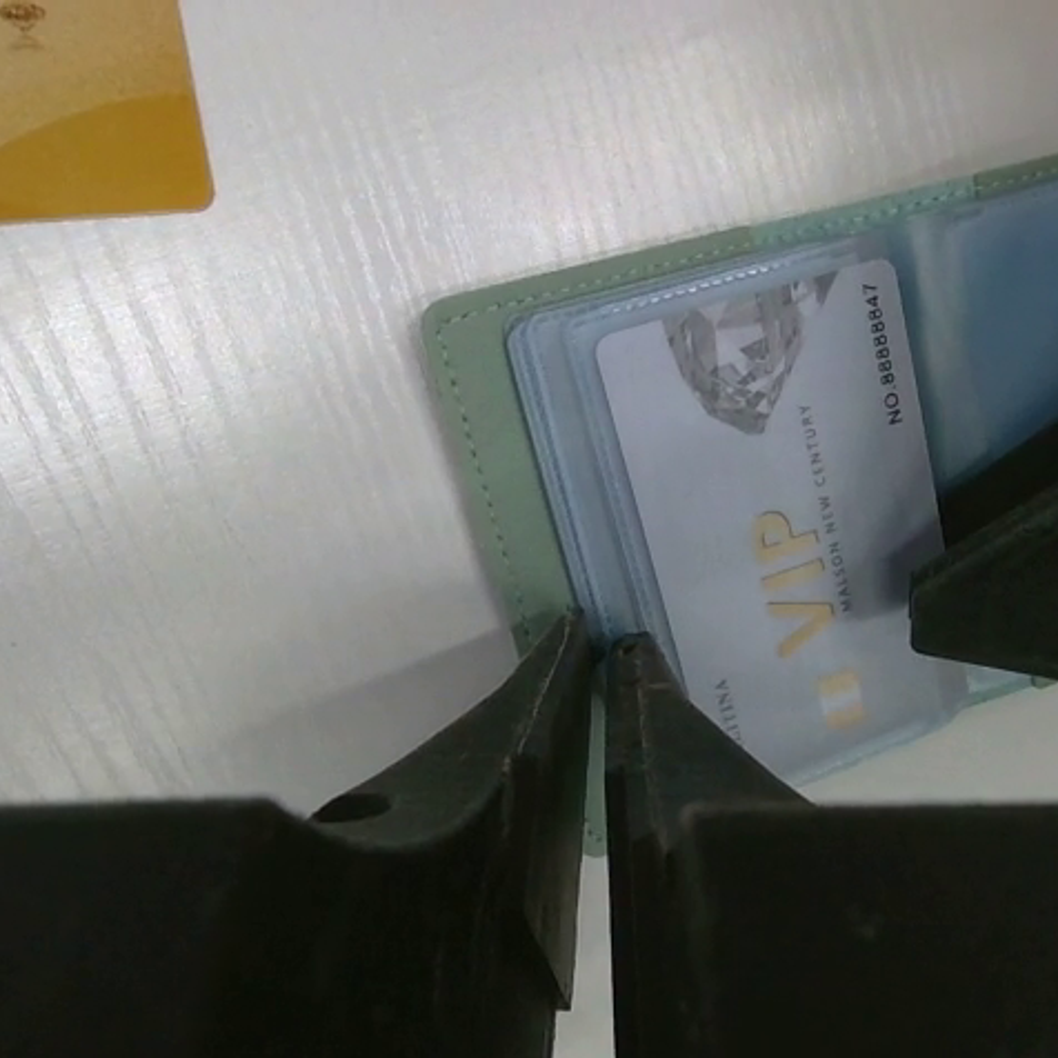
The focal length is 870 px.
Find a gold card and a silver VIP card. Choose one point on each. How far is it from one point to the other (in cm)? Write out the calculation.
Gold card: pixel (56, 101), depth ≈ 12.1 cm
Silver VIP card: pixel (767, 421), depth ≈ 14.7 cm
Gap in the image plane ≈ 11.2 cm
Depth gap = 14.7 − 12.1 = 2.6 cm
Straight-line distance = √(gap in the image plane² + depth gap²) = √(11.2² + 2.6²) = 11.5 cm
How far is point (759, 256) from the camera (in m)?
0.146
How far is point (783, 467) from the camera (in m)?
0.149
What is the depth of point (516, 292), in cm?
14.2
